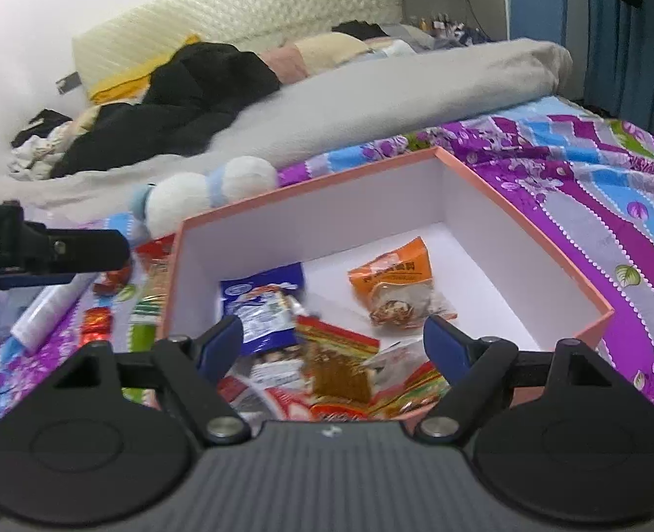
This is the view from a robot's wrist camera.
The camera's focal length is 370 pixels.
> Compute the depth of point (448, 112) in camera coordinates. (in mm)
Around 693mm.
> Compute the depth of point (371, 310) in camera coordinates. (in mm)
Around 386mm.
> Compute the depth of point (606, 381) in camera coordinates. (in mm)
Around 62mm.
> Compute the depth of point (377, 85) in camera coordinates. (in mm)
Around 776mm.
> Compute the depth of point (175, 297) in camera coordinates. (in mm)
Around 340mm.
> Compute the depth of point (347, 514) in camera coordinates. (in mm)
Around 41mm.
